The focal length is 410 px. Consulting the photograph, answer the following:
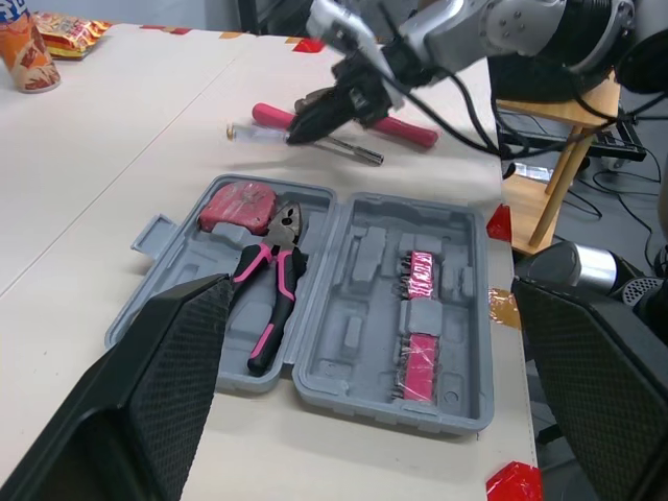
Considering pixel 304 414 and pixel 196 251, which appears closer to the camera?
pixel 304 414

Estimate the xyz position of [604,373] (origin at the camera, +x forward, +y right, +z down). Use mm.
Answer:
(68, 45, 21)

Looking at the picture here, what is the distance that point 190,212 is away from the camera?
35.6 centimetres

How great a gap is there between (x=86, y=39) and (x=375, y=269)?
0.61m

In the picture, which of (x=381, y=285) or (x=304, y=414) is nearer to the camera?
(x=304, y=414)

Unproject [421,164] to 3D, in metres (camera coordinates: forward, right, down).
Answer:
(0.439, 0.090, -0.090)

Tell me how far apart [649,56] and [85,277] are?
461 mm

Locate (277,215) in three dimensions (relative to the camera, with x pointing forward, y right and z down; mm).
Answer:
(351, -51, -28)

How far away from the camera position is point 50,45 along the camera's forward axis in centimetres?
60.5

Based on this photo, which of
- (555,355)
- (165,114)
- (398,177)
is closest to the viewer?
(555,355)

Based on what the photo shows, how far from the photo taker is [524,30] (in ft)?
1.02

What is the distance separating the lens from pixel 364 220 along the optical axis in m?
0.36

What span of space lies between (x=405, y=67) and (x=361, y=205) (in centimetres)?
12.7

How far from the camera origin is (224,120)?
0.52 meters

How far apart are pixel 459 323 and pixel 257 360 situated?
0.462 feet

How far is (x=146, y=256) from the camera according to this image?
343 mm

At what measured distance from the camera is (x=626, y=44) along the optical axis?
29.9cm

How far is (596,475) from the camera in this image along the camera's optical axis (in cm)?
7.0

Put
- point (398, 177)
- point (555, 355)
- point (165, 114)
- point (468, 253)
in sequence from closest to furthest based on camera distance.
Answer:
point (555, 355), point (468, 253), point (398, 177), point (165, 114)

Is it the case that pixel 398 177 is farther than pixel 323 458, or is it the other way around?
pixel 398 177

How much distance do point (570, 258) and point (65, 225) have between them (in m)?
0.51

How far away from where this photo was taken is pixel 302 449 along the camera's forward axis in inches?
9.28

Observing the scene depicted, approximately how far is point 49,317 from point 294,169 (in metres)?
0.25
